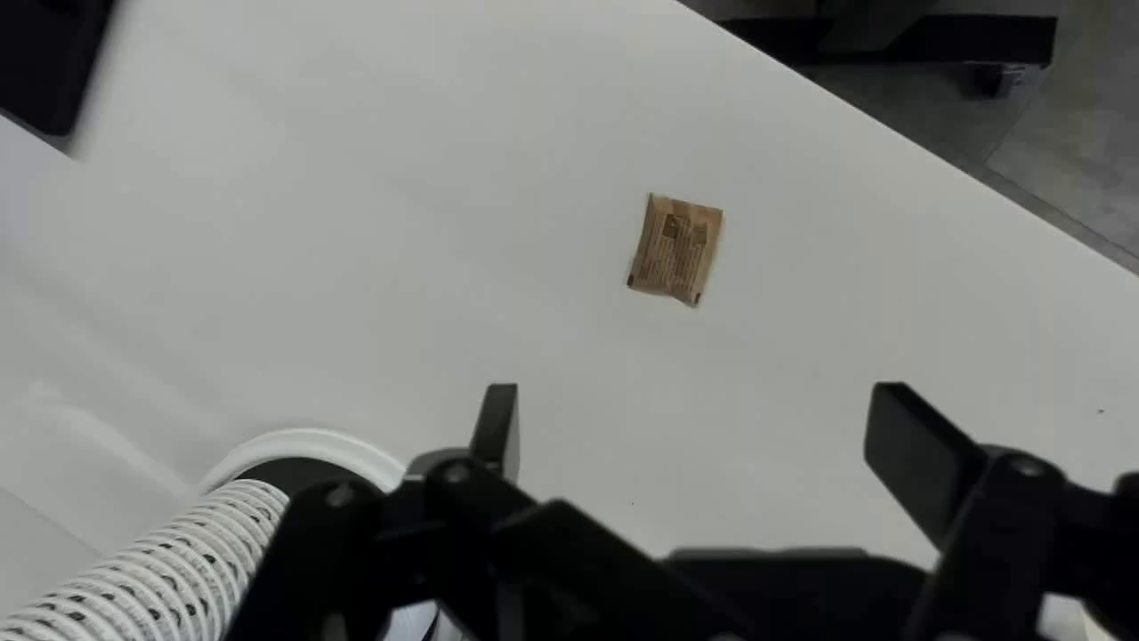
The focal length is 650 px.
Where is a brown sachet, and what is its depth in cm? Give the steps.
Pixel: (676, 251)
Endpoints: (663, 295), (688, 202)
Span in pixels = sqrt((688 - 663)^2 + (295 - 202)^2) = 96 px
Actual span ≈ 6.2 cm
Distance = focal length * actual span / span in pixels = 650 * 6.2 / 96 = 42.0 cm
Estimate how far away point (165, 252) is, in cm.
49.0
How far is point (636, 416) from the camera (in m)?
0.448
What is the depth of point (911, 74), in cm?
117.5
